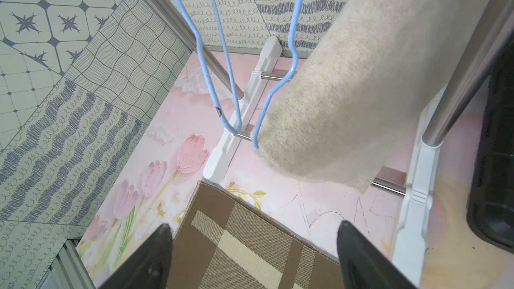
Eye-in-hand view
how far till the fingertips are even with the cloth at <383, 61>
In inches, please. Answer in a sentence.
The approach depth from the fingertips to the cloth at <383, 61> is about 3.7 in.
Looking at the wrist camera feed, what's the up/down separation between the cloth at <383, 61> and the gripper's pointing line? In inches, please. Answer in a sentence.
Aligning the fingers with the cloth at <383, 61>, as seen in the wrist camera, takes a vertical move of 2.1 in up.
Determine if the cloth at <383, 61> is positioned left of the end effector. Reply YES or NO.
NO
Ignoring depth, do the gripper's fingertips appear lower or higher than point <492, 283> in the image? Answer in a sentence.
The gripper's fingertips are higher in the image.
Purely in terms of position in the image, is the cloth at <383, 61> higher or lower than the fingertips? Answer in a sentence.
In the image, the cloth at <383, 61> appears higher than the fingertips.
